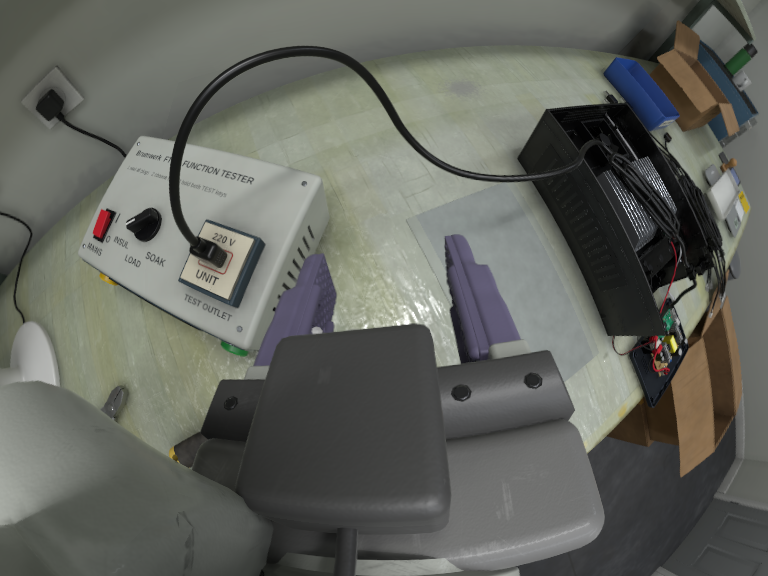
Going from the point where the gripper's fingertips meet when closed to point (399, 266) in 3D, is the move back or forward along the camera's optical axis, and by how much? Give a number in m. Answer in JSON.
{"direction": "forward", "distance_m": 0.197}

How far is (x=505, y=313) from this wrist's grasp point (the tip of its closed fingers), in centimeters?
7.6

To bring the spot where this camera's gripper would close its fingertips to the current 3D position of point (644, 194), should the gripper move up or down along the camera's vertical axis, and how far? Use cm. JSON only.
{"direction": "up", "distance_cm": 10.7}

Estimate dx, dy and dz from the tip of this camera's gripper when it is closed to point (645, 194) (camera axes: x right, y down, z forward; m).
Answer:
(0.326, -0.106, 0.111)

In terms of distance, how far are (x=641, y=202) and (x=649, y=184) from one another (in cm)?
3.1

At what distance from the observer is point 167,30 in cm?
23.6

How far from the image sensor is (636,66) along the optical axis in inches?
18.73

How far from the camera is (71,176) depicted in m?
0.323

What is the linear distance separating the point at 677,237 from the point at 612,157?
14.7 centimetres

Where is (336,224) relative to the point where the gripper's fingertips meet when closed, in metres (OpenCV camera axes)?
(-0.059, -0.066, 0.202)

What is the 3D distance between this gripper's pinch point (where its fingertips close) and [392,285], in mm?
192

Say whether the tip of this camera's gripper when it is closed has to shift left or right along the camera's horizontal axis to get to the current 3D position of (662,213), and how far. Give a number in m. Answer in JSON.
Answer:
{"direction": "right", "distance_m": 0.354}

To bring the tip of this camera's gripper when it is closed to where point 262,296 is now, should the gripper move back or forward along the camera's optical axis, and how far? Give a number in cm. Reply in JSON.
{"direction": "forward", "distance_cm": 7.9}

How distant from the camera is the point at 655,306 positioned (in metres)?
0.244

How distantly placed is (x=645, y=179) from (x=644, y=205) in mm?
36

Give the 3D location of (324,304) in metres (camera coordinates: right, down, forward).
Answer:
(-0.029, 0.008, 0.144)

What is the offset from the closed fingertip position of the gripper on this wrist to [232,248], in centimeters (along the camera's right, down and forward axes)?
(-12.4, -2.1, 6.5)

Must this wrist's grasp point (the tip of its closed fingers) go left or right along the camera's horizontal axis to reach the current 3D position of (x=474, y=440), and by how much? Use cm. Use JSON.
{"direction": "right", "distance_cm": 1.7}

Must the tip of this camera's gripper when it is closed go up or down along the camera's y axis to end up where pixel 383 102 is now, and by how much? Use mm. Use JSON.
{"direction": "up", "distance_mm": 117}

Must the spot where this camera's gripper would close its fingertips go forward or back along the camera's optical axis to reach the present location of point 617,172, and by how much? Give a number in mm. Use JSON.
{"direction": "forward", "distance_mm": 124}
